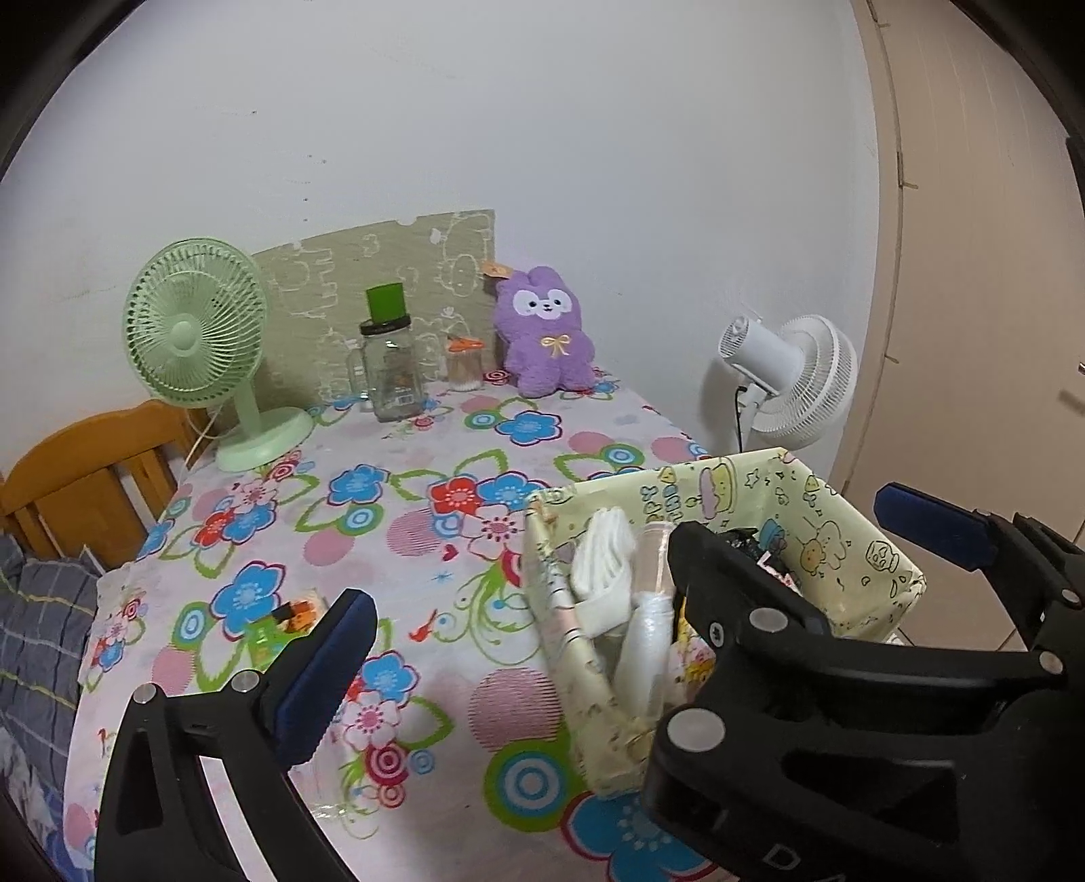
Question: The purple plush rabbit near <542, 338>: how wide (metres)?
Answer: 0.119 m

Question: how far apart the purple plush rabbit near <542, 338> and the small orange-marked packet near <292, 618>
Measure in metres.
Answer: 0.477 m

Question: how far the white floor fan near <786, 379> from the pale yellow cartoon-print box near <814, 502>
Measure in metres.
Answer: 0.552 m

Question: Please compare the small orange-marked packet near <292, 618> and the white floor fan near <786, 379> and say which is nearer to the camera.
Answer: the small orange-marked packet

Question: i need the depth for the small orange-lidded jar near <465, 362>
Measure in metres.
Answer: 0.605 m

